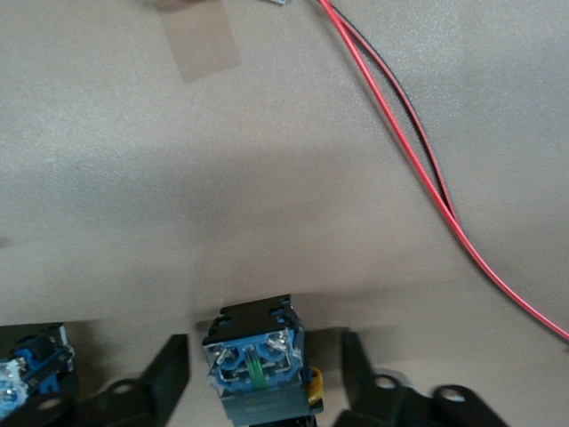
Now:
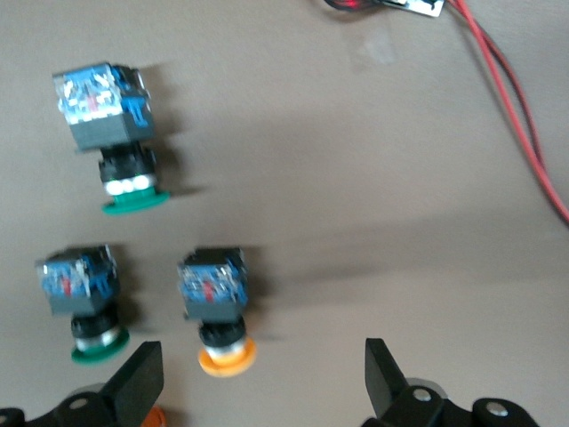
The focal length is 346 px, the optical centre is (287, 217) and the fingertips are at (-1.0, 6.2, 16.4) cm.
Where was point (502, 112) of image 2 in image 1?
[392, 138]
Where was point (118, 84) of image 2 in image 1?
out of view
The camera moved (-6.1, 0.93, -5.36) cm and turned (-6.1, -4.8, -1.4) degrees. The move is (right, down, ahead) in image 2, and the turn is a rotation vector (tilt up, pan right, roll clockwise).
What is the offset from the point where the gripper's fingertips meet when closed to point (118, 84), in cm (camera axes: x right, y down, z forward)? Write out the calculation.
Same point in image 1: out of view, so can't triangulate
Depth ≈ 17.8 cm
Right of the camera = (x − centre x) × depth / focal length = (118 − 287) × 17.8 / 346 = -8.7 cm
Down from the camera = (y − centre y) × depth / focal length = (84 − 217) × 17.8 / 346 = -6.8 cm
Offset = (right, down, depth) − fingertips = (-8.7, -6.8, 17.8) − (-1.0, 6.2, 16.4) = (-7.7, -13.0, 1.4) cm
Would the fingertips close on that exact spot? no
